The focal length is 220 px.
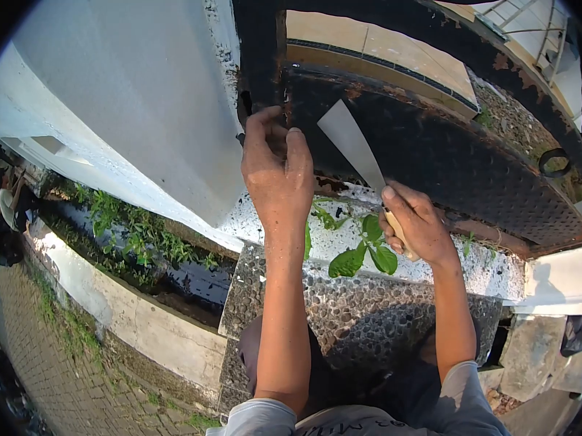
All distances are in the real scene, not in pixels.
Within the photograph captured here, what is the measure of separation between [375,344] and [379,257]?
0.31 m

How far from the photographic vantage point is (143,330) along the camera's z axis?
1.05m

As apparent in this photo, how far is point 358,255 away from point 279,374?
0.23 m

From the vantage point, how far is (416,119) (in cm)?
20.0

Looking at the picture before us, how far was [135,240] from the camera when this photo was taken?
132.8cm

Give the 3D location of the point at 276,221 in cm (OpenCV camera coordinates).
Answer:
(-1.3, 0.3, 20.0)

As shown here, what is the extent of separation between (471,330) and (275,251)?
31.2 centimetres

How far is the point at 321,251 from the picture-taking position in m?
0.46

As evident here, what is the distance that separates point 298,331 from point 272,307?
44 mm

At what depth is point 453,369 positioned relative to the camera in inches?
8.34

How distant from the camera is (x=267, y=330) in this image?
0.23 meters

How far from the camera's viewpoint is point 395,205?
0.21 m

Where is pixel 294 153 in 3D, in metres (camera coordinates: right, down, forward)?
(0.002, -0.056, 0.191)

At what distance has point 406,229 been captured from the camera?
20.8cm

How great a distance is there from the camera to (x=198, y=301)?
152.9 cm

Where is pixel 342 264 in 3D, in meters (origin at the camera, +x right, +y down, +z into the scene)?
(0.086, 0.078, 0.363)

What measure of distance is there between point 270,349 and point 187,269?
1.64 m

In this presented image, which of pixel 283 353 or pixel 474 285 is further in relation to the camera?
pixel 474 285

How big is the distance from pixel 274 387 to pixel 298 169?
0.26 m
